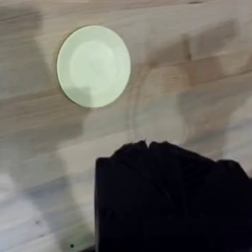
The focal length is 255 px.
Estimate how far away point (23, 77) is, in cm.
34.2
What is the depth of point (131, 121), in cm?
42.3
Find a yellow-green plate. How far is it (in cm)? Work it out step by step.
Position in the image: (92, 66)
Edge pixels: (93, 25), (93, 108)
Apparent span = 108 - 25 = 83 px
Real span ≈ 11.7 cm
Distance = focal length × real span / apparent span = 255 × 11.7 / 83 = 35.9 cm
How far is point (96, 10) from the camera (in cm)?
35.8
